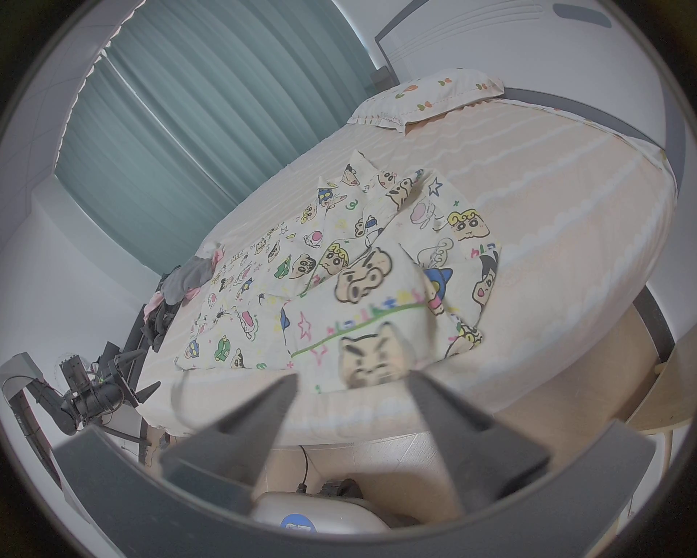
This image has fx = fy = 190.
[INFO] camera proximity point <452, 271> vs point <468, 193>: point <452, 271>
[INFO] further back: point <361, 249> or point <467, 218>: point <361, 249>
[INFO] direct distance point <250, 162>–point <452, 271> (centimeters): 178.3
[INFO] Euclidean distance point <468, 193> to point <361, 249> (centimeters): 15.6
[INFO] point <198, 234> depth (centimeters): 163.9
